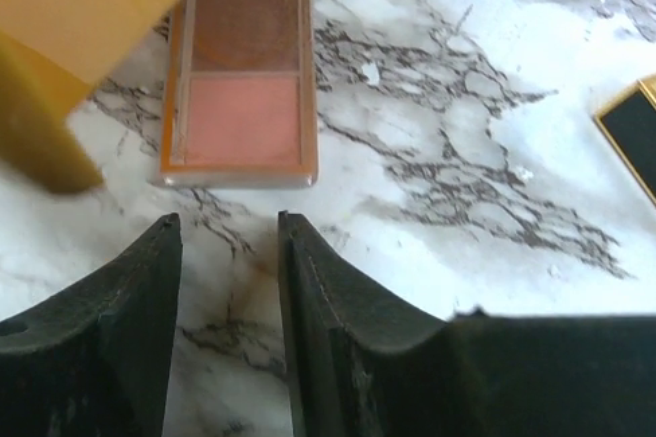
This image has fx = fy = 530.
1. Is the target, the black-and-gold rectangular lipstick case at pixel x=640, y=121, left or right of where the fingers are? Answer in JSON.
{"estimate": "right"}
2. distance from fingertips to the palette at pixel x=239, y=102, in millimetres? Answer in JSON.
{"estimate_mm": 40}
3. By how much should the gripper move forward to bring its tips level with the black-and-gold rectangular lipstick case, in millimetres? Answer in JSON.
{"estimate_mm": 20}
